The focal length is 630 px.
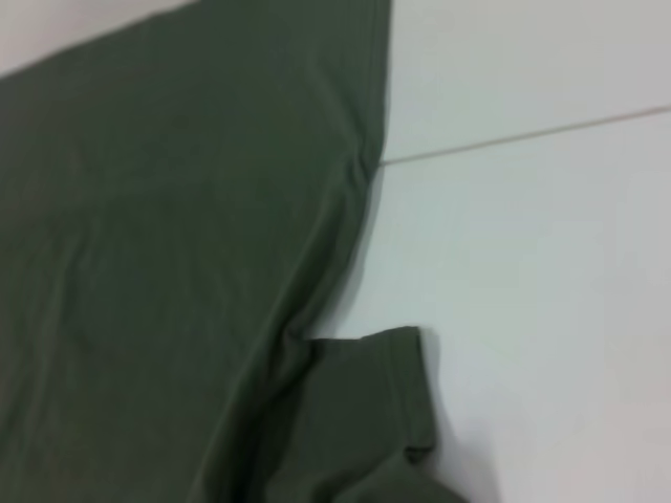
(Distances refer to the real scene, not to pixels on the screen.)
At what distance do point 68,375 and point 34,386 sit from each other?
1.15 inches

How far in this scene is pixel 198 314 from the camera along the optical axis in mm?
415

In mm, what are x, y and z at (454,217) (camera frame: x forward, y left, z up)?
(378, -67, 22)

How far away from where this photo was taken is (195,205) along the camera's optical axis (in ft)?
1.566

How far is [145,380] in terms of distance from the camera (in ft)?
1.321

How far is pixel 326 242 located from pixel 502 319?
12.2 centimetres

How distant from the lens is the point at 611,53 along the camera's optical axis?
39.8 cm

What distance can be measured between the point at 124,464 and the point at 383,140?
26.2 cm

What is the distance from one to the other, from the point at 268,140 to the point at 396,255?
16.4cm

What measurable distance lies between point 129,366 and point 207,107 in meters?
0.238

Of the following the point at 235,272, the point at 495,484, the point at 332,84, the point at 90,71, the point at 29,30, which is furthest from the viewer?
the point at 29,30

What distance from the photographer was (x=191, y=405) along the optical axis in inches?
14.89

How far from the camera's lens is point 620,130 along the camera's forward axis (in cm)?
36.5

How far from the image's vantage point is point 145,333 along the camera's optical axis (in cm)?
42.5

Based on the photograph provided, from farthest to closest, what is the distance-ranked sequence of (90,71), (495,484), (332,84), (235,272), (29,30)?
(29,30) → (90,71) → (332,84) → (235,272) → (495,484)

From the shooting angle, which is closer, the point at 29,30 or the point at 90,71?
the point at 90,71

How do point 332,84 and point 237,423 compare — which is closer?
point 237,423

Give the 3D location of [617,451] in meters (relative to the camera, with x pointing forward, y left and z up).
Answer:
(0.275, -0.118, -0.085)

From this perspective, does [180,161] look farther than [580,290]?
Yes

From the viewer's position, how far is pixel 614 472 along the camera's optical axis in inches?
10.68

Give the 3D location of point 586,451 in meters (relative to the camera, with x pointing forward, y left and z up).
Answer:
(0.280, -0.107, -0.086)

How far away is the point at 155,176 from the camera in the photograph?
519 mm

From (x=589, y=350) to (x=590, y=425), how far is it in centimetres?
3.7
